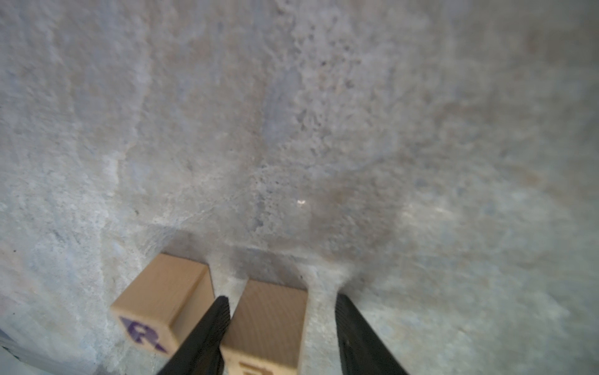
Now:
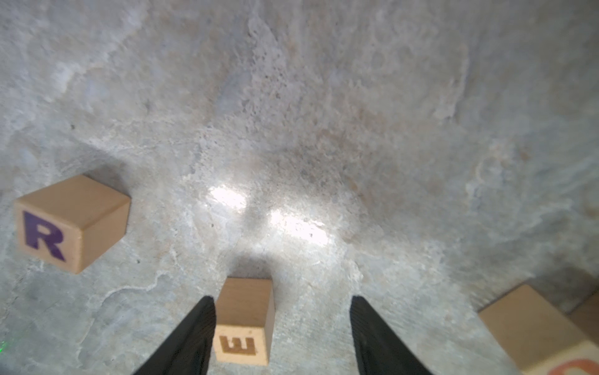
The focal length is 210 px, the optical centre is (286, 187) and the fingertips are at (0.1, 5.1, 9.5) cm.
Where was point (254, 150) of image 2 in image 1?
[331, 176]
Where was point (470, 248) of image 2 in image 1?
out of view
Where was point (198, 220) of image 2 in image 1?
[282, 274]
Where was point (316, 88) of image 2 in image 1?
[418, 40]
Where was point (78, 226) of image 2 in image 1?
[166, 323]
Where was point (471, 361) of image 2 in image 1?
out of view
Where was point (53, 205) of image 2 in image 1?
[142, 302]
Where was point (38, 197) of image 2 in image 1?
[128, 297]
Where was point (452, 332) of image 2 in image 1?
out of view
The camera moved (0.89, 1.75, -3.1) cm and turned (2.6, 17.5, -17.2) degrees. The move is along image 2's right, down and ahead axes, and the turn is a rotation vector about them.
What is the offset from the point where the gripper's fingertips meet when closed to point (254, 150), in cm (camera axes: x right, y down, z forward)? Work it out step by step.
In image 1: (331, 176)
Lens distortion: small
Corrected for the turn = (331, 176) rotated by (-2.6, -17.5, 17.2) degrees = (267, 190)
Disparity in y = 190 − 150 = 40 px
Pixels from centre = 190 − 187 = 3 px
Depth = (focal length × move down − pixels from centre × move ahead) / disparity = (210 × 1.75 − 3 × (-3.1)) / 40 = (367.5 − (-9.3)) / 40 = 376.8 / 40 = 9.4 cm
Right of the camera ≈ -1.4 cm
Down from the camera ≈ -1.5 cm
From the fingertips = (right, down, depth) − fingertips = (-1.4, -1.5, 9.4) − (0.1, 5.1, 9.5) = (-1.5, -6.6, -0.1) cm
Would the fingertips close on that exact spot? no
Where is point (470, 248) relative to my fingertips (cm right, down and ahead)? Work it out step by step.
In image 1: out of view, so can't triangulate
Depth ≈ 10.8 cm
Right of the camera = (x − centre x) × depth / focal length = (470 − 286) × 10.8 / 210 = 9.5 cm
Down from the camera = (y − centre y) × depth / focal length = (248 − 187) × 10.8 / 210 = 3.1 cm
From the fingertips = (right, down, depth) − fingertips = (9.5, 3.1, 10.8) − (0.1, 5.1, 9.5) = (9.4, -2.0, 1.3) cm
Would the fingertips close on that exact spot? no
